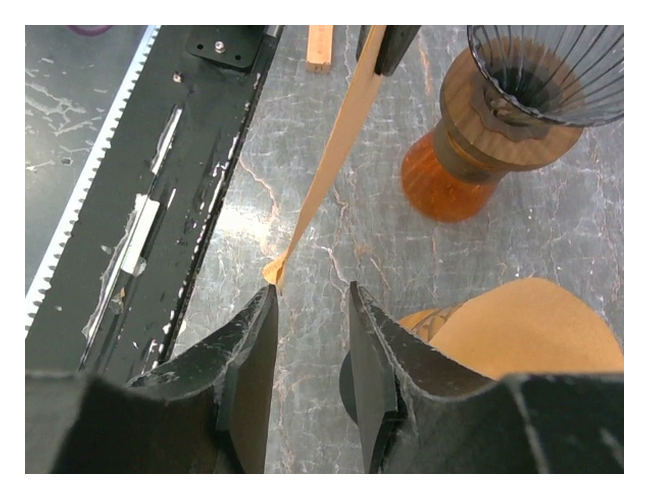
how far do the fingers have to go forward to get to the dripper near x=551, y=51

0.204 metres

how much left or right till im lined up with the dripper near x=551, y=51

0.157 metres right

